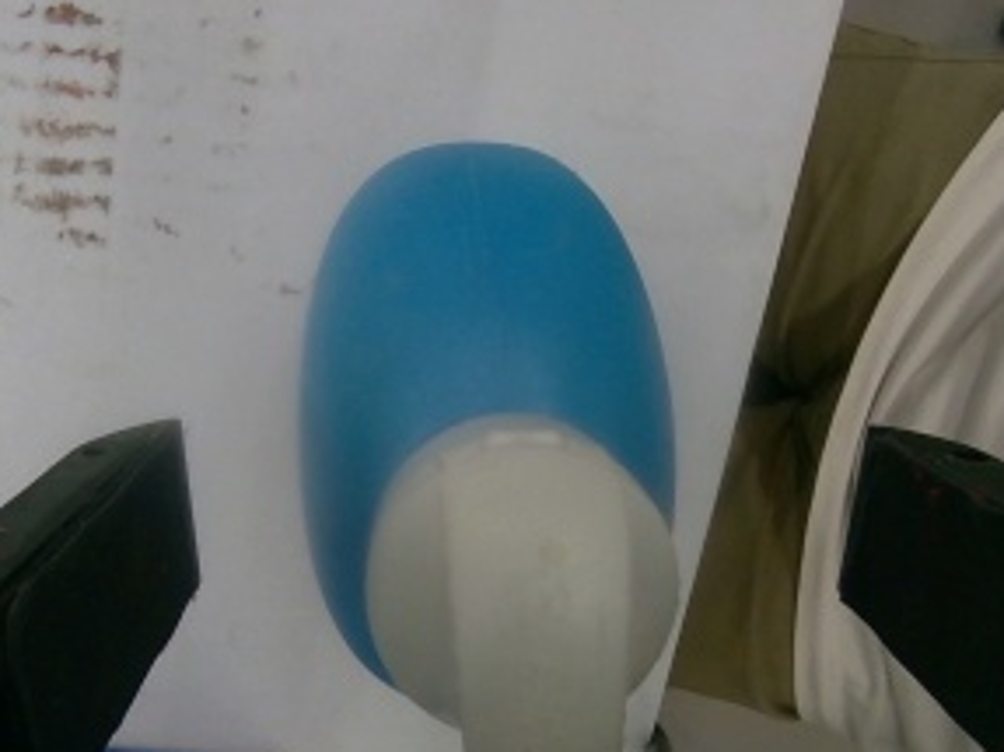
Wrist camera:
Would you mind estimating how wide the cap is? Report lengths in centimetres. 3.3 centimetres
I'd like the distance from the camera to the cap. Report lengths in centimetres. 7.2 centimetres
